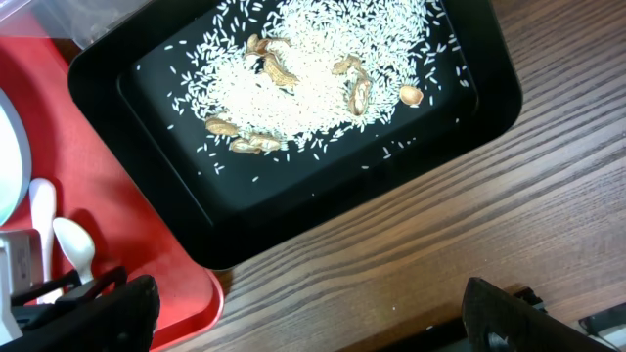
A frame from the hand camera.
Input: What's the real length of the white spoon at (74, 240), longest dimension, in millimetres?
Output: 53 millimetres.
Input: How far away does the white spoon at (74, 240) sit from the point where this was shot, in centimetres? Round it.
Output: 29 centimetres.
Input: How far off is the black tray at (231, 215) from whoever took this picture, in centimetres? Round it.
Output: 28 centimetres.
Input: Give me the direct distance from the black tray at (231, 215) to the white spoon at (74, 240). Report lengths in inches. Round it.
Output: 6 inches.
